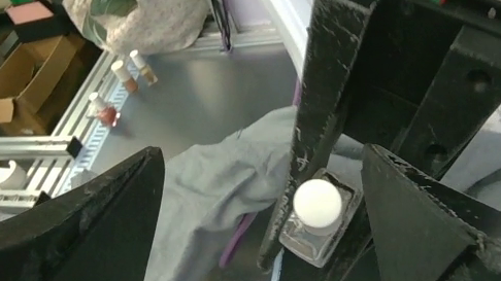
Could you work out the distance between the bottle at pixel <148, 74> and the white cap at pixel <315, 198>? Reply in plain English.
=> I'd say 709 millimeters.
In the real world, how wide is the white cap at pixel <315, 198>? Reply in plain English.
=> roughly 16 millimeters
How far does the white cap at pixel <315, 198> lie from the point of view of this shot? Reply in plain English.
=> Approximately 143 millimeters.
